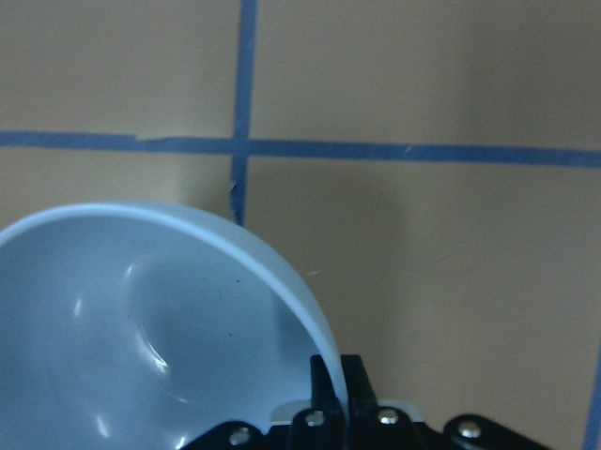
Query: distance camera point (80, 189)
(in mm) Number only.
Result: 264
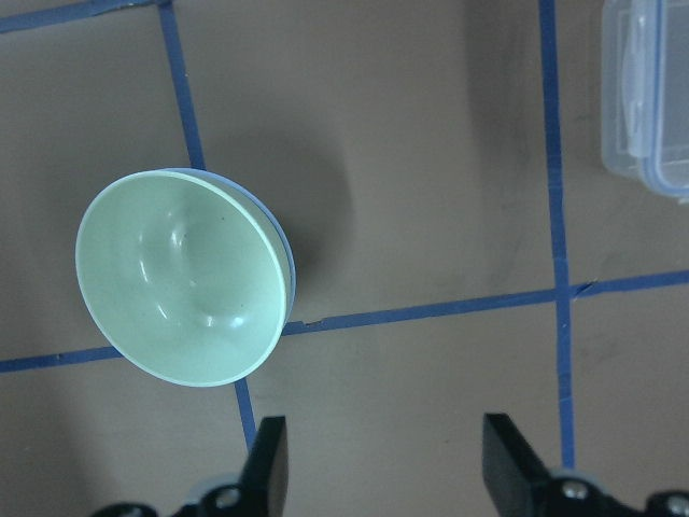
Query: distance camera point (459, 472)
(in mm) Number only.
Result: 397
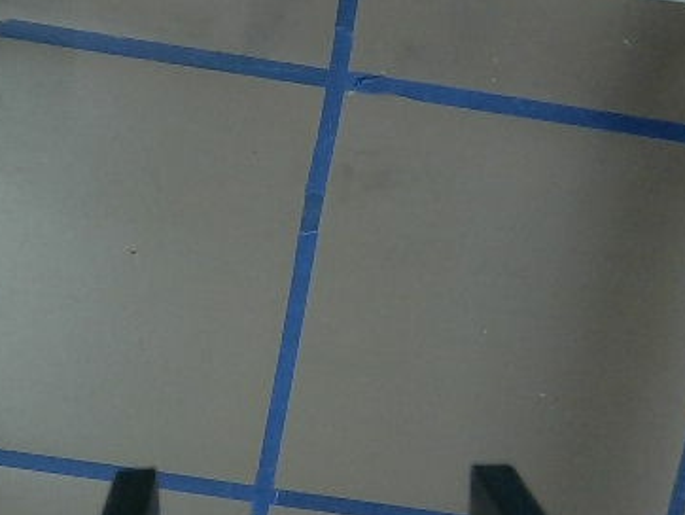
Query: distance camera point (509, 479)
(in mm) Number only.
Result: 155
